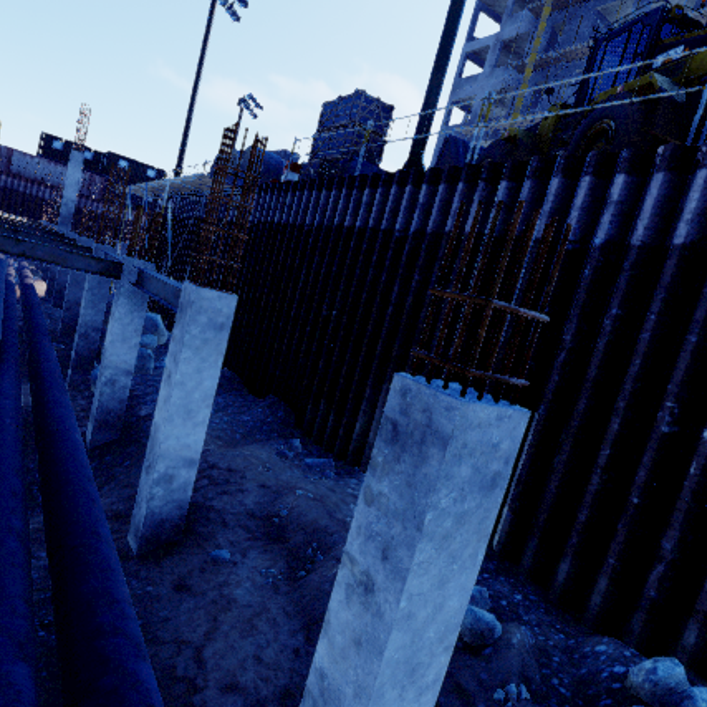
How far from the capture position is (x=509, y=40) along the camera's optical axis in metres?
44.2

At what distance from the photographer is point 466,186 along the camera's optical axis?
9.65 m

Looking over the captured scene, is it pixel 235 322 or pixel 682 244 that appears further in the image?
pixel 235 322

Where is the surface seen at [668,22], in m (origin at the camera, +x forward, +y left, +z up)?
(10.92, -6.12, 6.46)

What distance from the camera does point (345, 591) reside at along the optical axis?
3462 millimetres

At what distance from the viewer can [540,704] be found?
4.91m

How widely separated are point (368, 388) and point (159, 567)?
17.5ft

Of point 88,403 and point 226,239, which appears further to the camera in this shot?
point 226,239

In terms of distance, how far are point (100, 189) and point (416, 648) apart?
5762cm

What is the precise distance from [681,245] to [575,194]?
6.10 feet

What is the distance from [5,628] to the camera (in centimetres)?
400

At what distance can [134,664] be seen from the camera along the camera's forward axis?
4.03 meters

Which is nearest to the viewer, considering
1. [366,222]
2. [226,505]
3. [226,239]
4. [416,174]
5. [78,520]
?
[78,520]

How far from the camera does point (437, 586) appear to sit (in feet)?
10.5

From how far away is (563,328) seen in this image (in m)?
7.68

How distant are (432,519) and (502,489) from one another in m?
0.55

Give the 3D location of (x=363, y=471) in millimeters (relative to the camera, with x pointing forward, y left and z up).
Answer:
(10628, -180, -2382)

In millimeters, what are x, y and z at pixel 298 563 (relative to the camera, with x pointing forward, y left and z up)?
(7203, 766, -2913)

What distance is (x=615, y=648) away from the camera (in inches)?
221

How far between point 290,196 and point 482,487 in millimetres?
13519

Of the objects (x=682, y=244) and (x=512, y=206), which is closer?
(x=682, y=244)

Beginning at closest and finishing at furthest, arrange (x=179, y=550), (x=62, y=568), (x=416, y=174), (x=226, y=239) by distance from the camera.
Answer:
1. (x=62, y=568)
2. (x=179, y=550)
3. (x=416, y=174)
4. (x=226, y=239)

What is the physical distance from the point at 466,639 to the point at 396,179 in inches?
344
